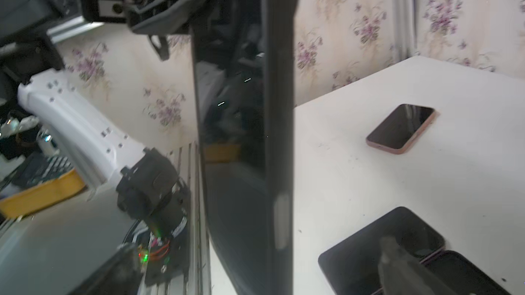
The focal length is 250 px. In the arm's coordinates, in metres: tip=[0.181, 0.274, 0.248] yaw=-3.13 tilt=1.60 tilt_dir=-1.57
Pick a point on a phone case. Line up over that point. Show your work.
Phone case: pixel (456, 276)
Where the gripper would land: below the picture
Gap right in the picture ≈ 0.151 m
Gap up in the picture ≈ 0.111 m
Picture right, in the arm's axes = (cos(yaw), sin(yaw)) = (cos(-3.13), sin(-3.13)) = (-1.000, -0.012)
Picture up, in the arm's axes = (-sin(yaw), cos(yaw)) = (0.012, -1.000)
Move = gap right × picture right + gap up × picture up = 0.151 × (-1.000, -0.012) + 0.111 × (0.012, -1.000) = (-0.150, -0.113) m
Goal = tip + move = (0.181, 0.274) + (-0.150, -0.113) = (0.031, 0.161) m
Distance to move = √((-0.150)² + (-0.113)²) = 0.188 m
Lined up before the move (within 0.02 m)? 0.188 ≥ 0.02, so no
